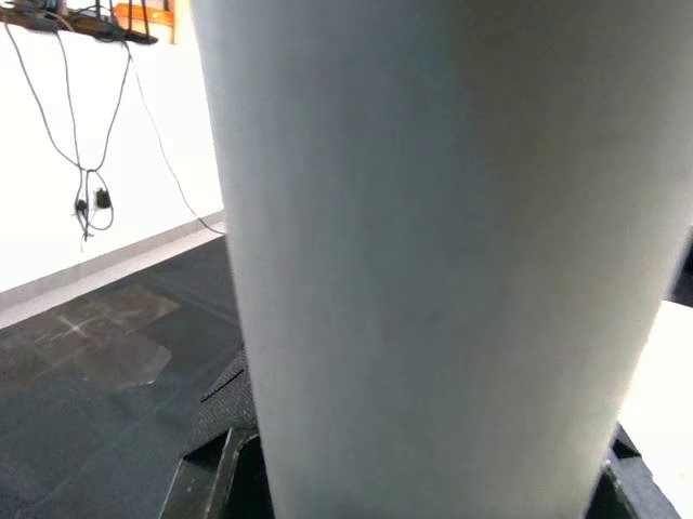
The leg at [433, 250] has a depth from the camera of 5 centimeters.
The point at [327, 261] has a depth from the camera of 5 centimeters.
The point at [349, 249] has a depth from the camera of 5 centimeters.
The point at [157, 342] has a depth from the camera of 37 centimeters.
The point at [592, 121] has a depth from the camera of 4 centimeters.
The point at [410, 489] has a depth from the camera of 6 centimeters.
